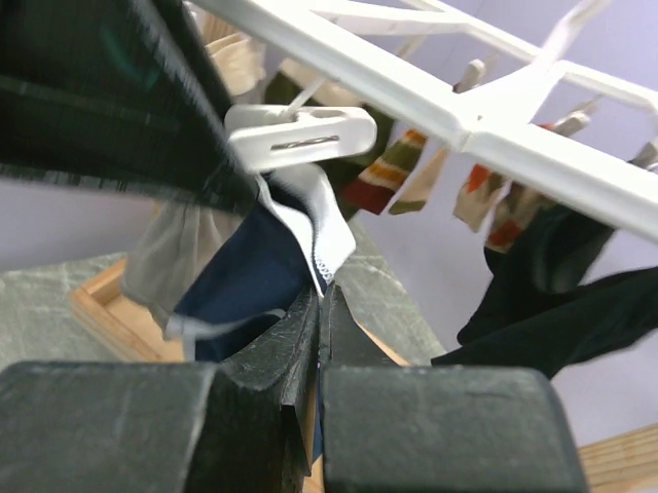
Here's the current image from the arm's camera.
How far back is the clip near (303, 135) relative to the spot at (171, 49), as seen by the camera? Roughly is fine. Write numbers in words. Twenty-eight millimetres
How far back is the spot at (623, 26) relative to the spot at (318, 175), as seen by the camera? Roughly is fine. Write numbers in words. Three hundred nine millimetres
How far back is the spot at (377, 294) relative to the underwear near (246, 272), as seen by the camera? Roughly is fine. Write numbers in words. Five hundred ninety-two millimetres
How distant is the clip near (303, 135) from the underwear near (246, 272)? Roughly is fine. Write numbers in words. Fifty-four millimetres
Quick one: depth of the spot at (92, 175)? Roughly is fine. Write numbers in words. One hundred sixteen millimetres
